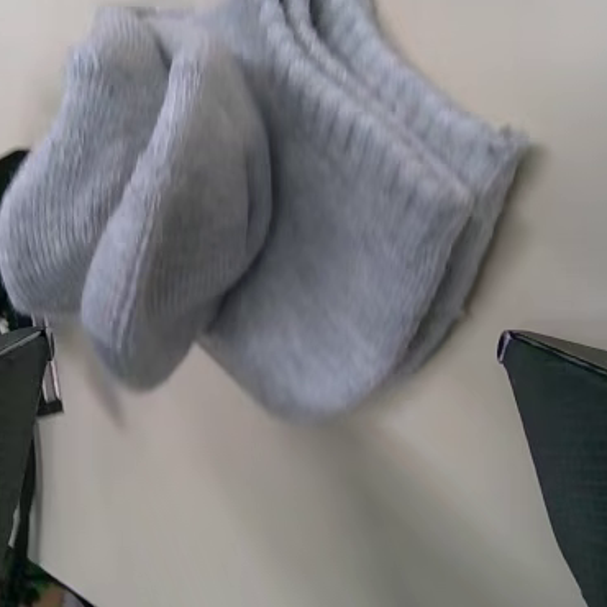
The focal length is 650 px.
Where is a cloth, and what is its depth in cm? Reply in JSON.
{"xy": [327, 302], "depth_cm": 12.5}
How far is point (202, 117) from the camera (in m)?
0.103
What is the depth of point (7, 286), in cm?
12.7
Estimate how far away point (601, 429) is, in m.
0.076
